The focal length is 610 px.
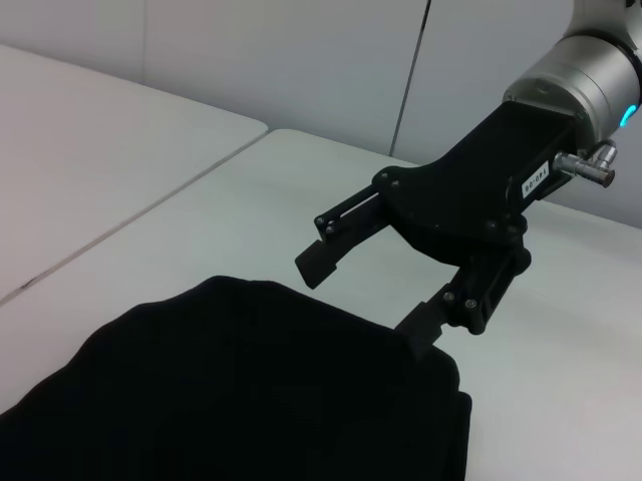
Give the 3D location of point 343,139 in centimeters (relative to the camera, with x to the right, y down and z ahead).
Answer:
(4.1, -14.6, 85.5)

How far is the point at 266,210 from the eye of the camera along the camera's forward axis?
0.611 metres

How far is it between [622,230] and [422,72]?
0.310 meters

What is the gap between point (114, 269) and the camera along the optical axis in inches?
18.74

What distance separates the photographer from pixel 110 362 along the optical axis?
14.49 inches

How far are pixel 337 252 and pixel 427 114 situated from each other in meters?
0.541

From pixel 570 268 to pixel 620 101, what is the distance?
32.5 centimetres

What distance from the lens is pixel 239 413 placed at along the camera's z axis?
13.99 inches

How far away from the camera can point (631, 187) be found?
2.559 ft

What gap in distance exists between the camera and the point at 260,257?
532mm

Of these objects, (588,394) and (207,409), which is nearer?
(207,409)

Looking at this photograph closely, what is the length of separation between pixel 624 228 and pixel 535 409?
40.1cm

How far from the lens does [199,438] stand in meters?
0.334

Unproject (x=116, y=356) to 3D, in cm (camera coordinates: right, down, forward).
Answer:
(-11.9, 6.8, 37.3)

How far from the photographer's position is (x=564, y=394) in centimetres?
44.2

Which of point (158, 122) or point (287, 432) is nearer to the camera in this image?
point (287, 432)

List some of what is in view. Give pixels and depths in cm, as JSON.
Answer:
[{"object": "shirt", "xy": [250, 401], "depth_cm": 36.4}]
